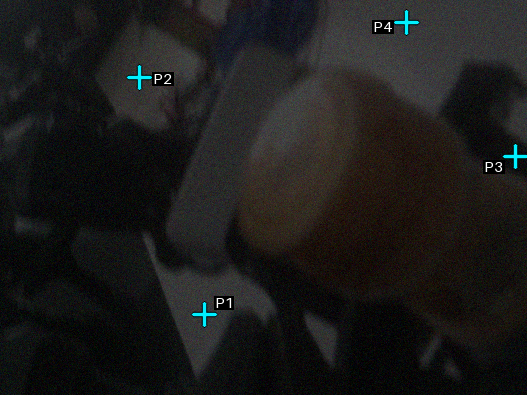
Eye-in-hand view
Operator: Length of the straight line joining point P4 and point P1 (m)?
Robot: Estimated: 0.343m.
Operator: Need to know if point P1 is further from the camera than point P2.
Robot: no
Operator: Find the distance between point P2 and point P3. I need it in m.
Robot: It comes to 1.304m.
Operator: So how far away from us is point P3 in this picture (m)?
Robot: I'd say 0.212m.
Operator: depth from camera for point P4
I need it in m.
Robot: Point P4 sits about 0.564m away.
